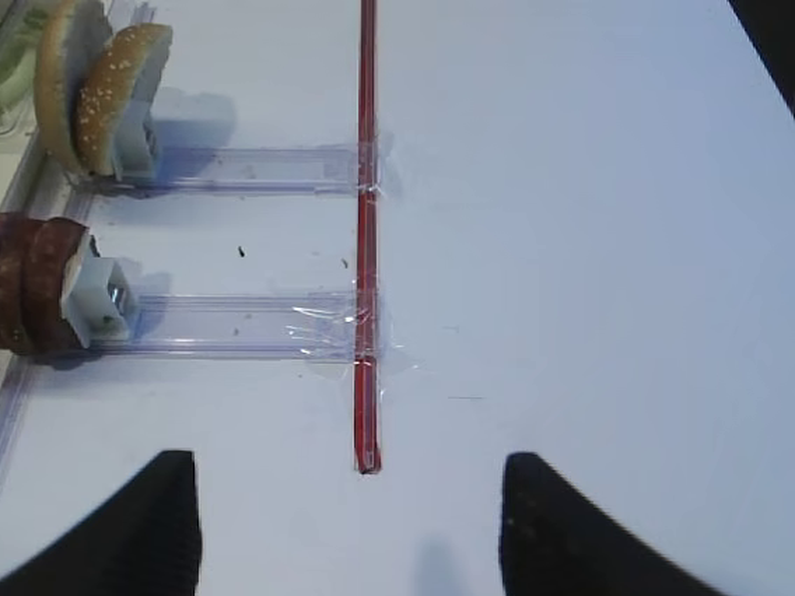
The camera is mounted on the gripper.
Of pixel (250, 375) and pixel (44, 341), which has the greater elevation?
It's pixel (44, 341).
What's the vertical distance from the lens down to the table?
It's 28.4 cm up.
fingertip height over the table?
The drop is 16.8 cm.
